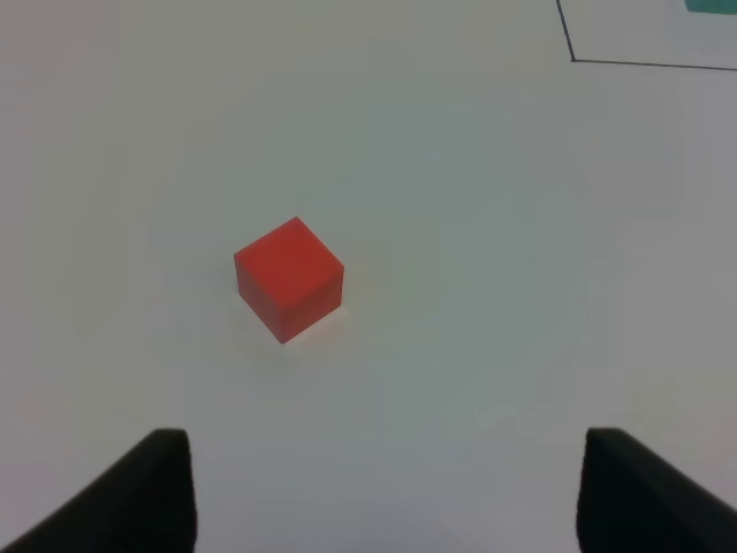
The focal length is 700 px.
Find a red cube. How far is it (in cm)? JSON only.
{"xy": [289, 280], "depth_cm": 33.1}
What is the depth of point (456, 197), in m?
0.414
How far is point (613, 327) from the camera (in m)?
0.374
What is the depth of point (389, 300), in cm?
37.2
